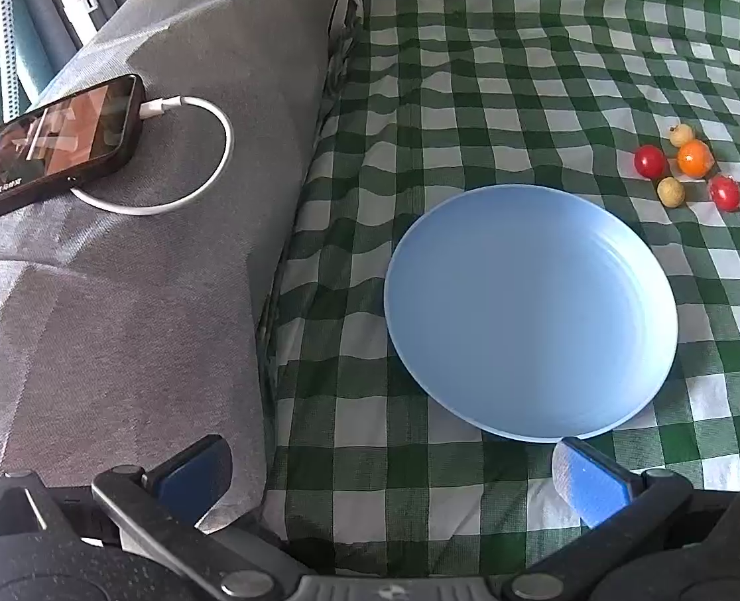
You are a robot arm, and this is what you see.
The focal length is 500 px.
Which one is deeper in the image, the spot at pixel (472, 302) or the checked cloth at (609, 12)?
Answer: checked cloth at (609, 12)
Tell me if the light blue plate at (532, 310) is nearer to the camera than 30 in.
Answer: yes
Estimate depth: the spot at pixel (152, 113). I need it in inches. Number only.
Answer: 8.6
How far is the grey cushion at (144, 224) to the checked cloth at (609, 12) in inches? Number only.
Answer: 23.1
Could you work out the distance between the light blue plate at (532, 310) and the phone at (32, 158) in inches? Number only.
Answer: 12.2
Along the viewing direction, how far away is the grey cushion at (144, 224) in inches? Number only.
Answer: 8.3
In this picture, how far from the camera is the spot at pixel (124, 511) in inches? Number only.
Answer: 2.9
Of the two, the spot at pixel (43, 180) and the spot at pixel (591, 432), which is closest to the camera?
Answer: spot at pixel (43, 180)
